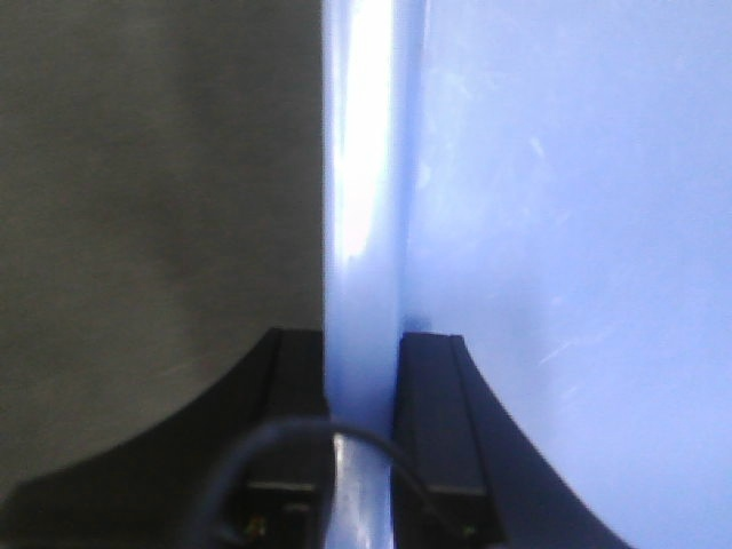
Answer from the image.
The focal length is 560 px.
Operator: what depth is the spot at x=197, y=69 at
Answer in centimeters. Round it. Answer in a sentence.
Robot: Relative to the camera, the spot at x=197, y=69 sits at a depth of 28 cm.
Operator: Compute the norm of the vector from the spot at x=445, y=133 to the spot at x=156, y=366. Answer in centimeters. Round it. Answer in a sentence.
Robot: From the spot at x=445, y=133 to the spot at x=156, y=366 it is 23 cm.
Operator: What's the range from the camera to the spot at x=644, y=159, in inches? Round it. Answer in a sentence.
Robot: The depth of the spot at x=644, y=159 is 5 in.
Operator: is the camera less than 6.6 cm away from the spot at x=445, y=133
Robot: No.
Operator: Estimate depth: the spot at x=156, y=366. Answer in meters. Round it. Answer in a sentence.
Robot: From the lens, the spot at x=156, y=366 is about 0.30 m away.
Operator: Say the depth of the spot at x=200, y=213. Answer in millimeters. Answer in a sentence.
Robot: The camera sees the spot at x=200, y=213 at a depth of 292 mm.
